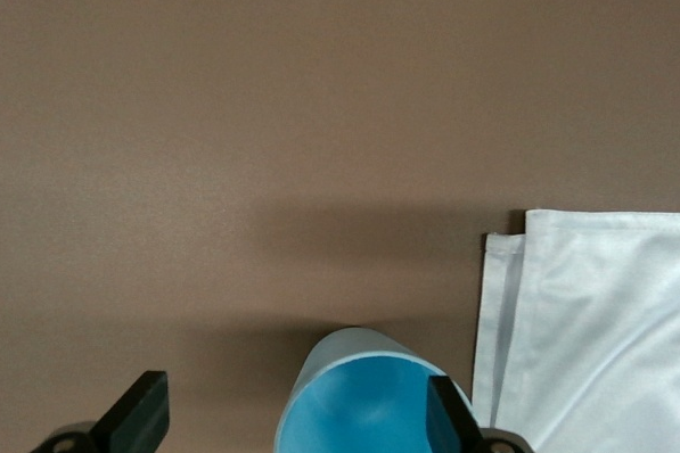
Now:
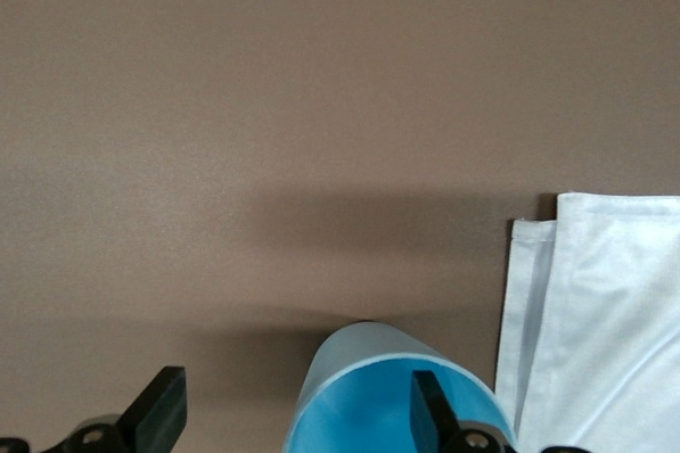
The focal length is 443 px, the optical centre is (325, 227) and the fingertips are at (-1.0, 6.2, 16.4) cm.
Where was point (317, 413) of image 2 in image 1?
[308, 408]
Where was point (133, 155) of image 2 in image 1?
[143, 177]
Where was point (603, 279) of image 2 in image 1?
[568, 287]
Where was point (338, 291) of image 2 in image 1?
[329, 299]
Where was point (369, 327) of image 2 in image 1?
[356, 331]
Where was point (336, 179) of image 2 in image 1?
[326, 197]
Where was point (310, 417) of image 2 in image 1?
[301, 411]
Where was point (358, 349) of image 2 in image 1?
[342, 349]
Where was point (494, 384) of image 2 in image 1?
[472, 384]
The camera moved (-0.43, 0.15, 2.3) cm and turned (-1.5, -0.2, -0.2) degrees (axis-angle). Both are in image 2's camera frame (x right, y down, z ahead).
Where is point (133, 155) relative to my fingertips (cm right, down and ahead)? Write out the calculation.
In image 1: (143, 177)
Lens distortion: small
With the camera's turn undone = (143, 177) rotated by (1.5, 0.2, 0.2) degrees = (144, 165)
Parallax in x = 144 - 133 = 11 px
Pixels from centre = 144 - 325 = -181 px
Depth = (focal length * move right - pixels from centre * move ahead) / parallax = (443 * (-0.43) - (-181) * 2.3) / 11 = (-190.49 - (-416.3)) / 11 = 225.81 / 11 = 20.5 cm
Right of the camera = (x - centre x) * depth / focal length = (133 - 325) * 20.5 / 443 = -8.9 cm
Down from the camera = (y - centre y) * depth / focal length = (155 - 227) * 20.5 / 443 = -3.3 cm
Offset = (right, down, depth) - fingertips = (-8.9, -3.3, 20.5) - (-1.0, 6.2, 16.4) = (-7.9, -9.5, 4.1) cm
Would the fingertips close on that exact spot? no
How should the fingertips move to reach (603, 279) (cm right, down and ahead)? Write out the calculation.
In image 1: (568, 287)
Lens distortion: small
With the camera's turn undone = (568, 287) rotated by (1.5, 0.2, 0.2) degrees = (569, 276)
Parallax in x = 569 - 603 = -34 px
Pixels from centre = 569 - 325 = 244 px
Depth = (focal length * move right - pixels from centre * move ahead) / parallax = (443 * (-0.43) - 244 * 2.3) / (-34) = (-190.49 - 561.2) / (-34) = -751.69 / (-34) = 22.1 cm
Right of the camera = (x - centre x) * depth / focal length = (603 - 325) * 22.1 / 443 = 13.9 cm
Down from the camera = (y - centre y) * depth / focal length = (279 - 227) * 22.1 / 443 = 2.6 cm
Offset = (right, down, depth) - fingertips = (13.9, 2.6, 22.1) - (-1.0, 6.2, 16.4) = (14.9, -3.6, 5.7) cm
Would the fingertips close on that exact spot? no
